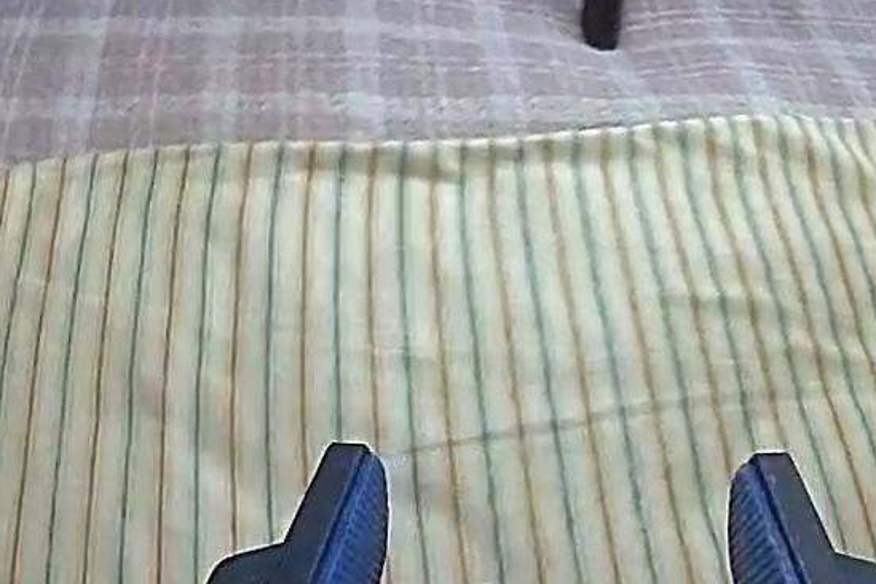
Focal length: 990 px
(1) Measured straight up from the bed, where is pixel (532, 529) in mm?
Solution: 0 millimetres
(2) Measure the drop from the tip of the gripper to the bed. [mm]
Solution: 109 millimetres
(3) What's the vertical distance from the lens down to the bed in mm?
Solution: 230 millimetres
